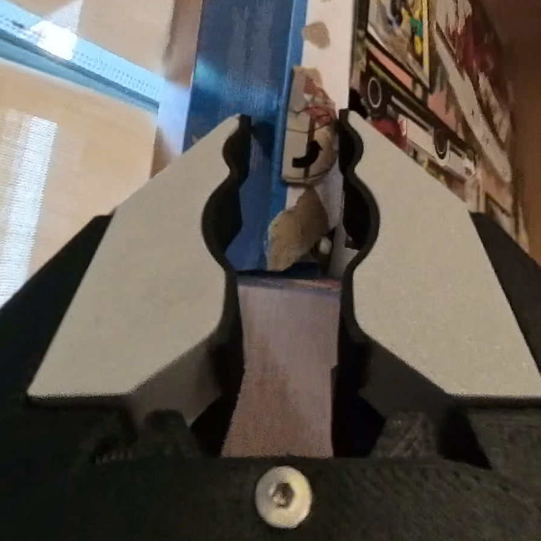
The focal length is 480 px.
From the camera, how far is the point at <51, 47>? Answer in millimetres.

Estimated at 528 millimetres.

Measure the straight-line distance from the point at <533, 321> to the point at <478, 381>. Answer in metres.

Around 0.015 metres.

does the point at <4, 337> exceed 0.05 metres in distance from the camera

Yes.

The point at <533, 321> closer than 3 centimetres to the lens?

No.

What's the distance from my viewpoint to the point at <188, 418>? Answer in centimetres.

It's 8.3 centimetres away.

